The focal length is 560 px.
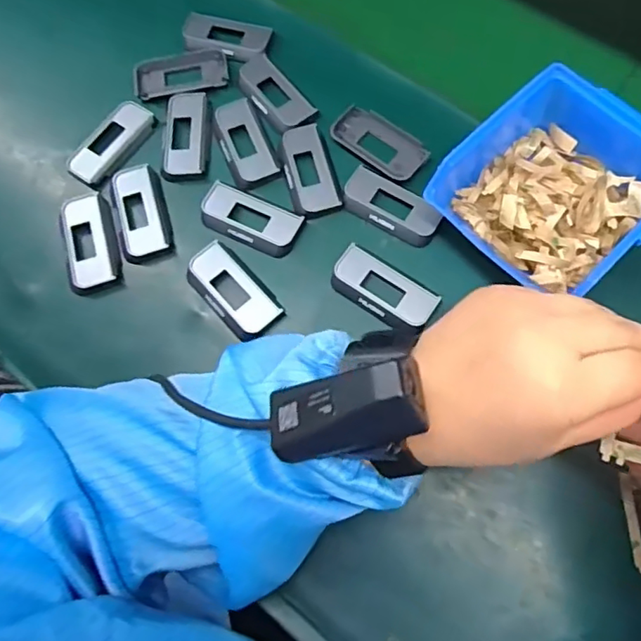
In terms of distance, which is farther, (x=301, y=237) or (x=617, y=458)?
(x=301, y=237)

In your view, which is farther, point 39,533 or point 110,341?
point 110,341

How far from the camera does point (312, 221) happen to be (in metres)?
0.41

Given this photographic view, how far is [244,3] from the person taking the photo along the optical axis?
1.508ft

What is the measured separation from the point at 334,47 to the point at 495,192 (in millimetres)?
197

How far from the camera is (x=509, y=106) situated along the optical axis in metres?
0.35

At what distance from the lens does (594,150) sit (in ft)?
1.26

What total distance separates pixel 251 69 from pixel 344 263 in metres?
0.19

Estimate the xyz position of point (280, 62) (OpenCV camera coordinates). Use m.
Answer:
(-0.031, -0.214, 0.442)

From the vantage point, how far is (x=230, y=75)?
444mm

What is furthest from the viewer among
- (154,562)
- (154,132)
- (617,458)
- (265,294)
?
(154,132)

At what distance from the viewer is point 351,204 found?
0.40 m

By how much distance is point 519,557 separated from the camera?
1.108 feet

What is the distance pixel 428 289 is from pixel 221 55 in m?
0.26

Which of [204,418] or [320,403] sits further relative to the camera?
[204,418]

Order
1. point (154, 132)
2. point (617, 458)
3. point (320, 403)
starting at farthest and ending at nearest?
point (154, 132) > point (617, 458) > point (320, 403)

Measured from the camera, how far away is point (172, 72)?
45.6cm

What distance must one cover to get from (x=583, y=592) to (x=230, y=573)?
203 mm

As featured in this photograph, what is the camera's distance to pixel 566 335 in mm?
235

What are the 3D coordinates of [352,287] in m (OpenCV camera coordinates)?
(0.024, -0.026, 0.387)

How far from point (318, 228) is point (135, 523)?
22.0cm

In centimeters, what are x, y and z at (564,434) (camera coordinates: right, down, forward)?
(10.8, 4.8, 24.3)

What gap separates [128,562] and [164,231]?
221mm
